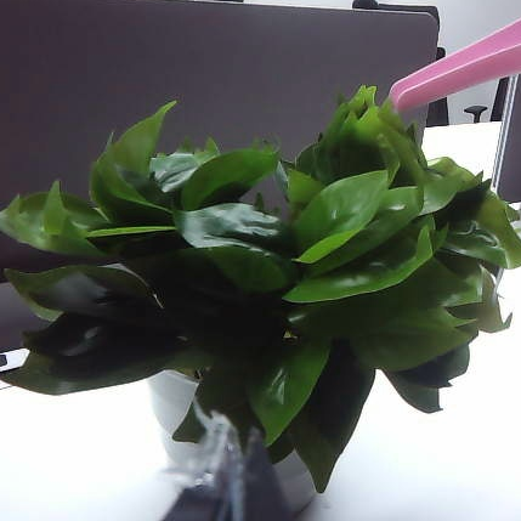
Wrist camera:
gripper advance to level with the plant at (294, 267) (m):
0.14
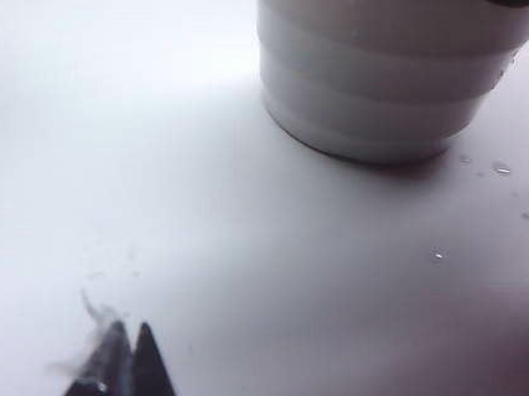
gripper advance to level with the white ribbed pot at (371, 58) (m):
0.17
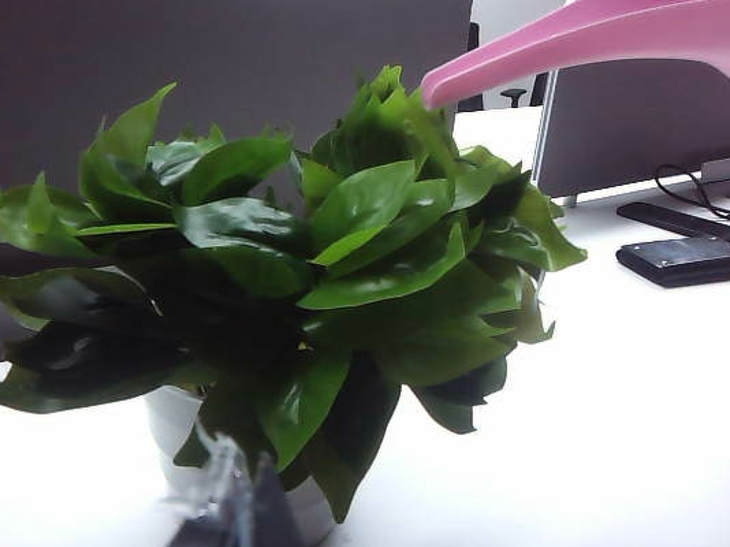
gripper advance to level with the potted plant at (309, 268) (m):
0.15
